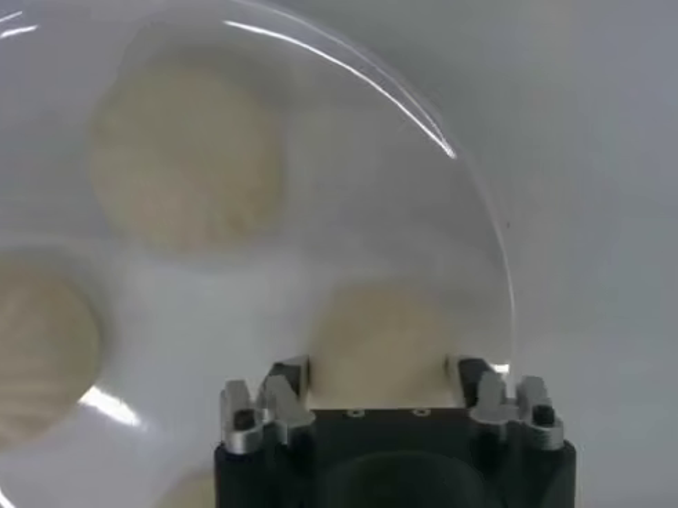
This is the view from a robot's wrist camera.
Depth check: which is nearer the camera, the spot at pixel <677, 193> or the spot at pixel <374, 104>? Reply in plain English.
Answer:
It looks like the spot at pixel <374, 104> is nearer.
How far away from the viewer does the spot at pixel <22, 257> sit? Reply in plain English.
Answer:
I'd say 20.5 cm.
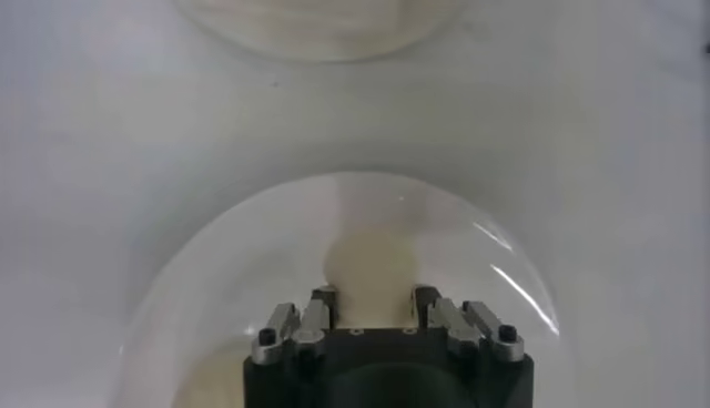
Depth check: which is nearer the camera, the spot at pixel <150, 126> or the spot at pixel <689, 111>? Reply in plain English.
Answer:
It looks like the spot at pixel <150, 126> is nearer.
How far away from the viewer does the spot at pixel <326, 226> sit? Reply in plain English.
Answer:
I'd say 25.3 cm.
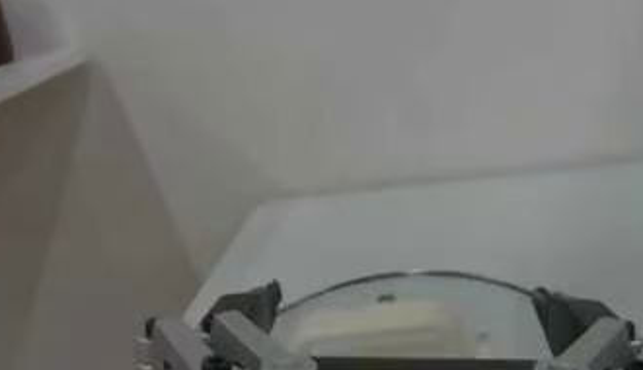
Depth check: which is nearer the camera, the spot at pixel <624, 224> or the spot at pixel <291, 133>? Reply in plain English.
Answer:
It looks like the spot at pixel <624, 224> is nearer.
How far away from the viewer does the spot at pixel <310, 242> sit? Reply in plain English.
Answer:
I'd say 63.3 cm.
